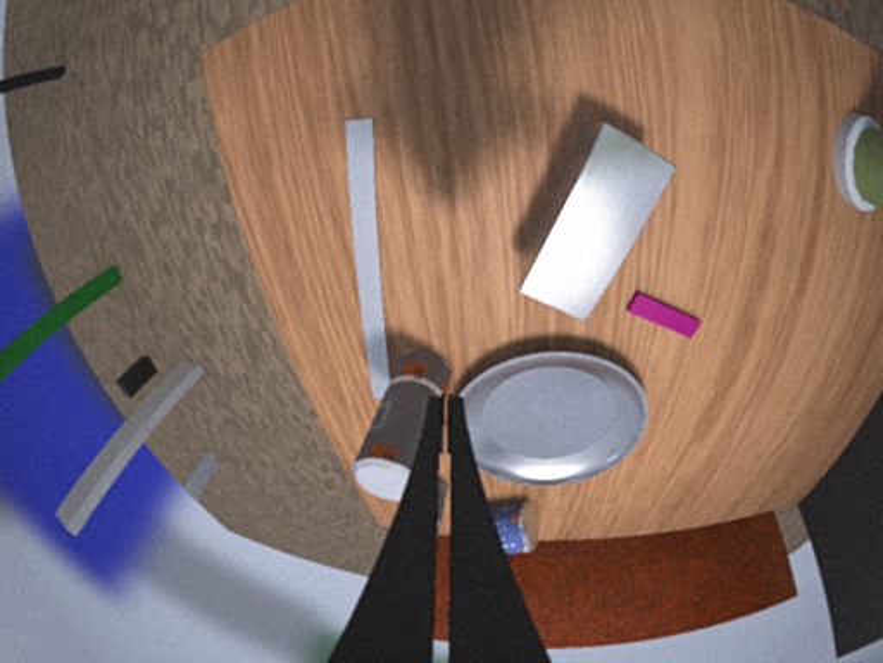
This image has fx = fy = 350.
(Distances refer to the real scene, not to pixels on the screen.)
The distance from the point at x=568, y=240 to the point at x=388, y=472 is 18.5 centimetres.
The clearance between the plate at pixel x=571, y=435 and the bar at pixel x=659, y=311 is 4.4 centimetres.
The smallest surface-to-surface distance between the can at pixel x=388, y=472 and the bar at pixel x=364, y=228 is 1.1 centimetres.
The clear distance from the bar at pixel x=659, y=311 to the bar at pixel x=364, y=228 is 20.9 centimetres.
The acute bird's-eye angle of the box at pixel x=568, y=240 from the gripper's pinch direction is 71 degrees.
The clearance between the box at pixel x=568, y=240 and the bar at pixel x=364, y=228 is 11.2 centimetres.
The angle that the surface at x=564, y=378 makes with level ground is 0 degrees.
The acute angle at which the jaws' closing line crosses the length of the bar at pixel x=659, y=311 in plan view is 14 degrees.
